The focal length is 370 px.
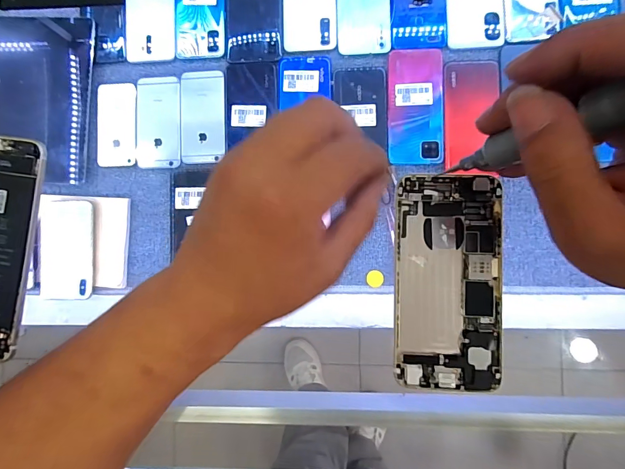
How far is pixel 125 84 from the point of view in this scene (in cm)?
51.5

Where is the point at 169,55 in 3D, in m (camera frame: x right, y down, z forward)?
(-0.211, -0.263, 0.516)

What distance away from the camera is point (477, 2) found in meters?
0.520

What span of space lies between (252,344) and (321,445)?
1.124 feet

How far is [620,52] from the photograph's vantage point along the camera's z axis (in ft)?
0.395

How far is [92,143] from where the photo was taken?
1.705 feet

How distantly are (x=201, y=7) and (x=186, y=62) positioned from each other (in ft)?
0.262

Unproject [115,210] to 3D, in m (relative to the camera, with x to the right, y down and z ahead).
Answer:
(-0.289, -0.036, 0.521)

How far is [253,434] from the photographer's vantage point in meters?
1.063

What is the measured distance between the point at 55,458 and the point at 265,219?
0.171m

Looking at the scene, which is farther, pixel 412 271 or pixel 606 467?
pixel 606 467

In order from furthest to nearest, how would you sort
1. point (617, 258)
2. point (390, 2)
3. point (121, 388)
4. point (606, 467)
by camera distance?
point (606, 467) → point (390, 2) → point (121, 388) → point (617, 258)

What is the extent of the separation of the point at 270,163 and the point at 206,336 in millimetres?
96

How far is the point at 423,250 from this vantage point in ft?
0.804

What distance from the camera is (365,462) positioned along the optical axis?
40.51 inches

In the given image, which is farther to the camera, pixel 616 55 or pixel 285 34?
pixel 285 34

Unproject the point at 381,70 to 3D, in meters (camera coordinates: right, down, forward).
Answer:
(0.096, -0.230, 0.507)

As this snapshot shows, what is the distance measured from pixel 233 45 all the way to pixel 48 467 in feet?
1.681

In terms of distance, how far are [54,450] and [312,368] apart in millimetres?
965

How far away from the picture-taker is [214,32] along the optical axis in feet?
1.680

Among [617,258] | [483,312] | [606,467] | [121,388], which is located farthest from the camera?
[606,467]

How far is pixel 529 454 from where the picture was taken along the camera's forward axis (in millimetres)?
1133

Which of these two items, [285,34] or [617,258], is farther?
[285,34]
